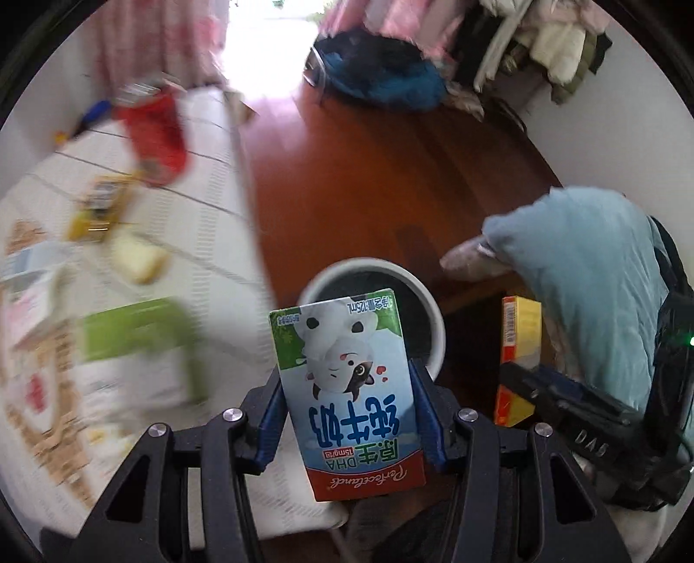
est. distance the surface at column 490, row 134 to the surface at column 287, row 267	1.390 m.
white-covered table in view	Yes.
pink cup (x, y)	No pink cup in this image.
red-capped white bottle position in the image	Red-capped white bottle not visible.
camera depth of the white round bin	0.459 m.
